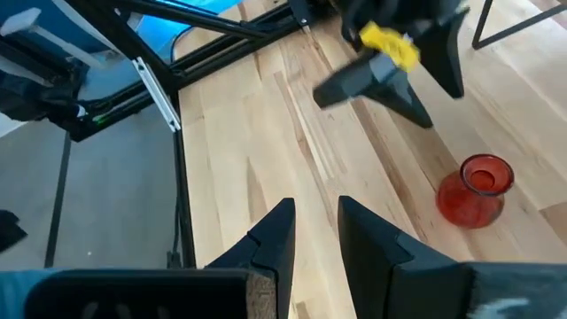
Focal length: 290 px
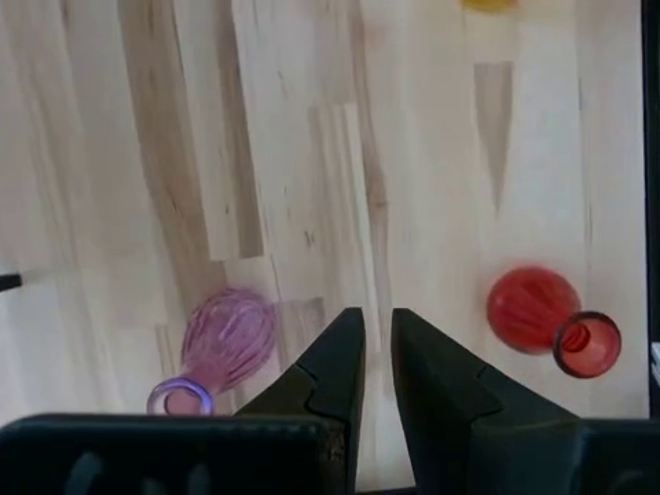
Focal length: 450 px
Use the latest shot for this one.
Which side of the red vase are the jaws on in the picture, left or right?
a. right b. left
b

